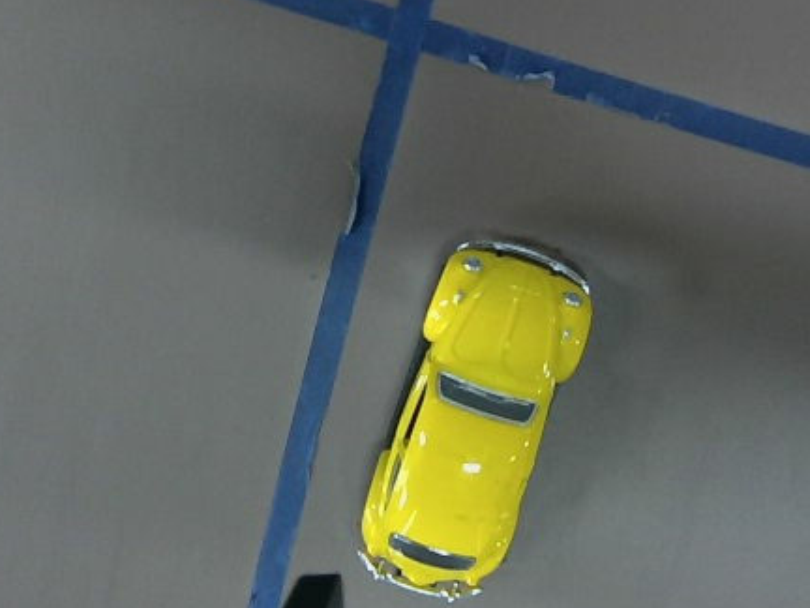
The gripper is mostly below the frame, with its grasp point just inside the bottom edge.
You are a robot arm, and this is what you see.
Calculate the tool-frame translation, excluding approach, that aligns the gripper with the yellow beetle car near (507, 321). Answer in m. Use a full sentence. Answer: The sideways and vertical offset from the gripper's axis to the yellow beetle car near (507, 321) is 0.016 metres to the left and 0.038 metres up.
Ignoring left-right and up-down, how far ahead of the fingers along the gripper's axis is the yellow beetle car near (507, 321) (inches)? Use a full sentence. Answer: The forward distance from the fingertips along the gripper's axis to the yellow beetle car near (507, 321) is 3.6 inches.
